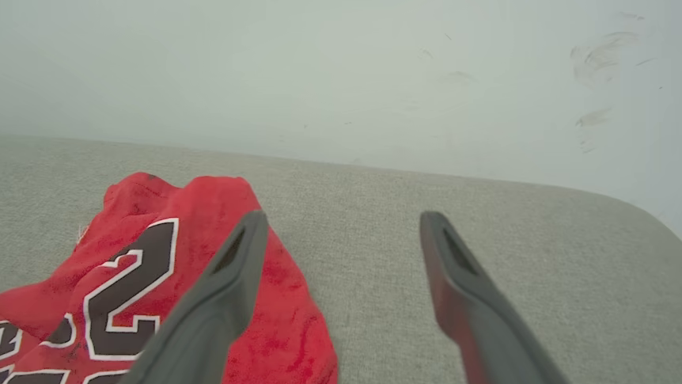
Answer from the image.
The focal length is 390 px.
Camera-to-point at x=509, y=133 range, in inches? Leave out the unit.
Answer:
23.6
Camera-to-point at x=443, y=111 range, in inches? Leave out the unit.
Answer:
23.5
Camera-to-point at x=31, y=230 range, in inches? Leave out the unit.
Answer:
12.3
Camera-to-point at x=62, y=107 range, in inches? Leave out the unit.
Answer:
26.7
